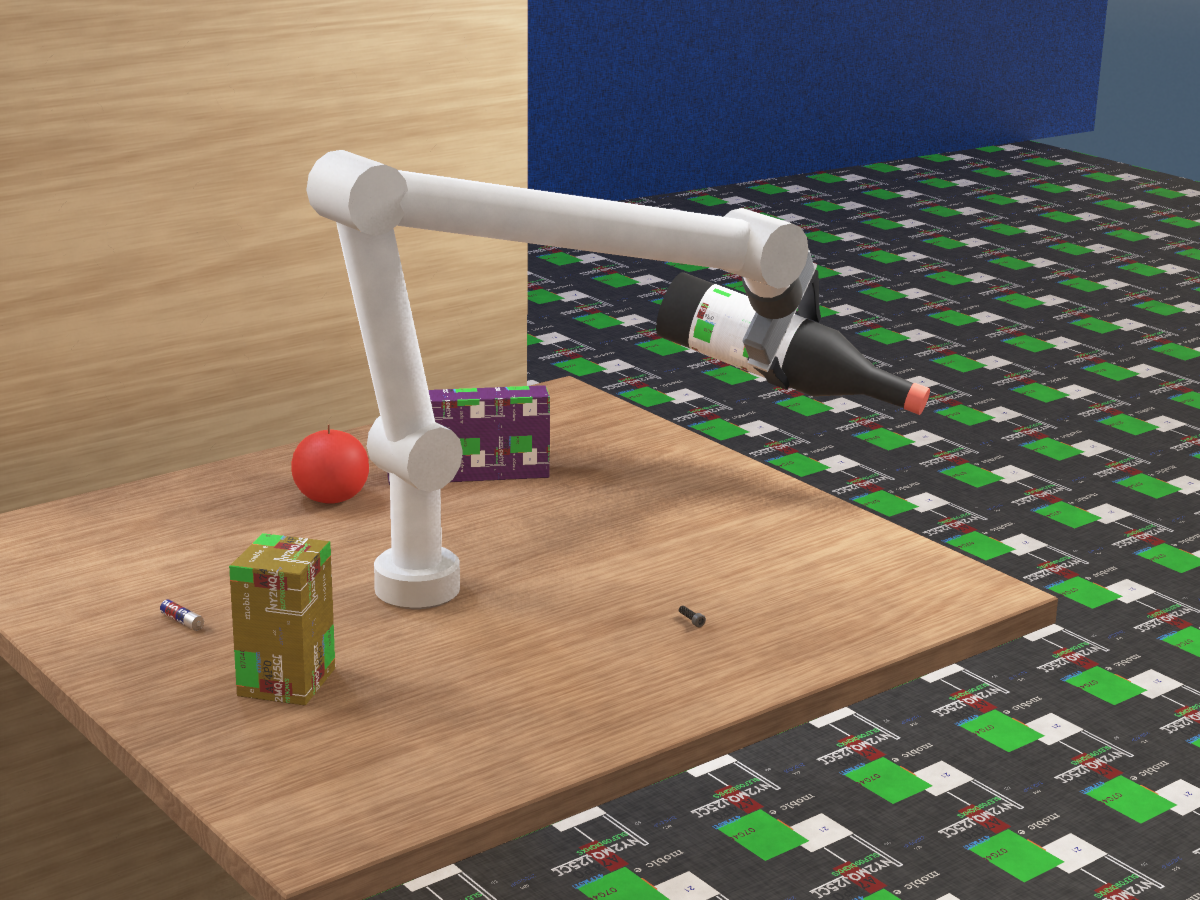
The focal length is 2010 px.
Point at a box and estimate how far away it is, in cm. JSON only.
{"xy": [282, 618], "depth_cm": 169.5}
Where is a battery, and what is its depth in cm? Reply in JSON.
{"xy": [182, 615], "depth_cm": 185.2}
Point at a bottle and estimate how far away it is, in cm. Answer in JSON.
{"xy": [798, 353], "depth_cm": 213.9}
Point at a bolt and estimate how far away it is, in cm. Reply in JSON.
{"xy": [693, 616], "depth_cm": 186.9}
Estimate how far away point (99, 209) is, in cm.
217.5
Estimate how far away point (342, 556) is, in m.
2.006
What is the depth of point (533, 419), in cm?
217.6
